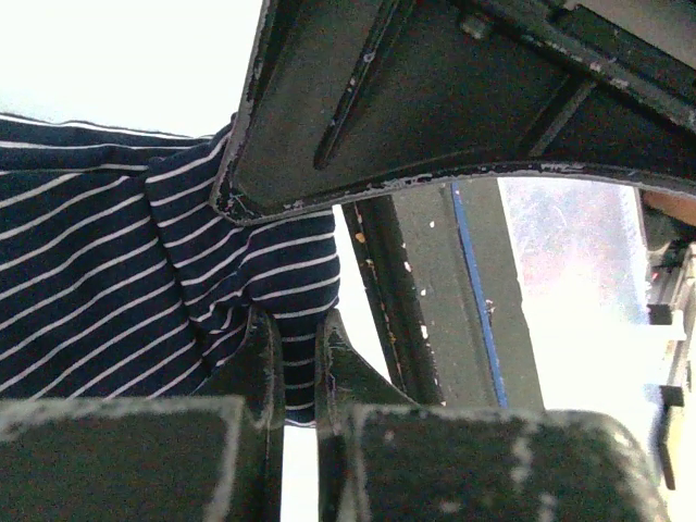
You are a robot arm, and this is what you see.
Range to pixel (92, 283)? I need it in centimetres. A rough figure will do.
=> It's roughly 13 centimetres from the lens.
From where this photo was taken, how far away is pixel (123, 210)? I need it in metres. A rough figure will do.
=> About 0.13 metres from the camera.
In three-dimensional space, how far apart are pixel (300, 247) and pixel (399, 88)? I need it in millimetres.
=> Close to 51 millimetres.
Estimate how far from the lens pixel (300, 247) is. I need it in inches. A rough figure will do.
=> I'd estimate 5 inches.
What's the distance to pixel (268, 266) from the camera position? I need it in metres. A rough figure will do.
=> 0.13 metres.
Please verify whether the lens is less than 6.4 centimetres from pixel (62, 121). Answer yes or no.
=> no
